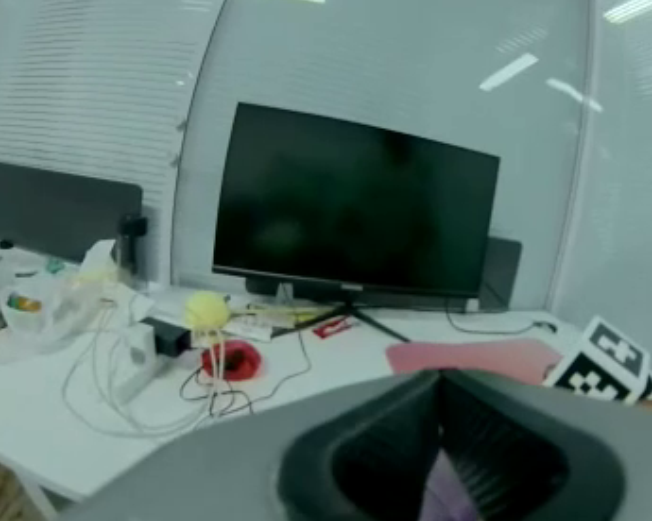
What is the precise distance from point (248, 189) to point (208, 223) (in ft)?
0.825

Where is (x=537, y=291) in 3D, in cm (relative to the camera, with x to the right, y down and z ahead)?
(79.1, 14.0, 88.9)

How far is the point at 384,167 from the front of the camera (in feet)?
2.051

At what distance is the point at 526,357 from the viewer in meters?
0.587

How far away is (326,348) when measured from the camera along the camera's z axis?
63.4cm

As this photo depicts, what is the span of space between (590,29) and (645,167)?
69.6 centimetres

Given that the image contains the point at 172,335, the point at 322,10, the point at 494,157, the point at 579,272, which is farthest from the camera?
the point at 579,272

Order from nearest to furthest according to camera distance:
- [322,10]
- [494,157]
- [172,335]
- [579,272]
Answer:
[172,335]
[494,157]
[322,10]
[579,272]

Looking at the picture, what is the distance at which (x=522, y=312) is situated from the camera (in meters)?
0.895

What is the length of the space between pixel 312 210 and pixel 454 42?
0.706 meters

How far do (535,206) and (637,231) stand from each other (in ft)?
1.201

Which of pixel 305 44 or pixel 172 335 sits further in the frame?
pixel 305 44

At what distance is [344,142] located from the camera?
0.621 m

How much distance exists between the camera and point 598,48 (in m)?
0.594

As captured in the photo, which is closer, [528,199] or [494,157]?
[494,157]

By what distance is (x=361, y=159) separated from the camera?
2.051 feet

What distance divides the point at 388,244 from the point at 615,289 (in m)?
0.780

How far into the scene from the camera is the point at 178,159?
79.8cm

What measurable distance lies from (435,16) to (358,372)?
3.384ft

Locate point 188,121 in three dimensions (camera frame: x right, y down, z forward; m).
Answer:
(-0.411, -0.375, 0.780)

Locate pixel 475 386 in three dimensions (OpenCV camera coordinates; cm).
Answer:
(4.7, 4.4, 8.3)

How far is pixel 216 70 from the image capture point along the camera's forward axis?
74.6cm
